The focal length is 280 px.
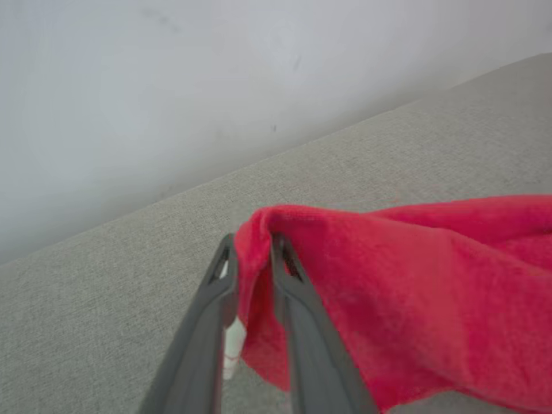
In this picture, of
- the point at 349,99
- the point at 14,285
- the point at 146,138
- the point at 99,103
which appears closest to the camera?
the point at 14,285

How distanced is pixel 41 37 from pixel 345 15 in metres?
0.28

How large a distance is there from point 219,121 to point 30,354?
10.46 inches

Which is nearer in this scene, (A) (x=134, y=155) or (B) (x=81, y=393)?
(B) (x=81, y=393)

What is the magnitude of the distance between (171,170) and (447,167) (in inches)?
11.30

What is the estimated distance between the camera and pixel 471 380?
0.16 metres

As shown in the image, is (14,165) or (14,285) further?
(14,165)

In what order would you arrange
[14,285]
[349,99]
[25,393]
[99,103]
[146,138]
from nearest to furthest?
[25,393] < [14,285] < [99,103] < [146,138] < [349,99]

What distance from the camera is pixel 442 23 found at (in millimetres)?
372

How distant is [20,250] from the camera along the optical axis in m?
0.32

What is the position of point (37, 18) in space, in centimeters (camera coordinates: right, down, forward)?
(-17.3, -13.8, 17.7)

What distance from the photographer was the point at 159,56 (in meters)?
0.24

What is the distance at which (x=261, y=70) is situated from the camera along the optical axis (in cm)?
29.9

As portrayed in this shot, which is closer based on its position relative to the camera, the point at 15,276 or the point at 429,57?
the point at 15,276

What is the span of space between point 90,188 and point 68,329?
7.46 inches

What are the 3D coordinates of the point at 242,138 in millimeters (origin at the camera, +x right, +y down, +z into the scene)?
(-44, -88, 357)

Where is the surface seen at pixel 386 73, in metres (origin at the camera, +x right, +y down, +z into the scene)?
(0.149, -0.183, 0.393)

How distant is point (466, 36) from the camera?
413 millimetres

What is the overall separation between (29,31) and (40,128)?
0.276 ft

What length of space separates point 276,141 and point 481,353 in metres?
0.31

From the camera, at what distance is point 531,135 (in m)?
0.28

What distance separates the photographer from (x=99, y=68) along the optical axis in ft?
0.72

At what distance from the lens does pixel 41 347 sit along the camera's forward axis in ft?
0.51
